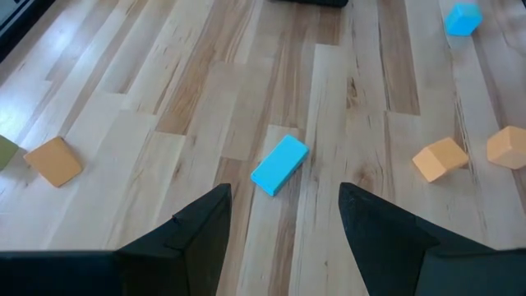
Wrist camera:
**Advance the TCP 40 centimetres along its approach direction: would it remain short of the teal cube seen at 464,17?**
no

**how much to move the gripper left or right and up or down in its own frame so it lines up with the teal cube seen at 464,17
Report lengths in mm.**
Move 259 millimetres to the right and 103 millimetres up.

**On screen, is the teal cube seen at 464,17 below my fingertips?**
No.

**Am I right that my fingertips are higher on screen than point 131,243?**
Yes.

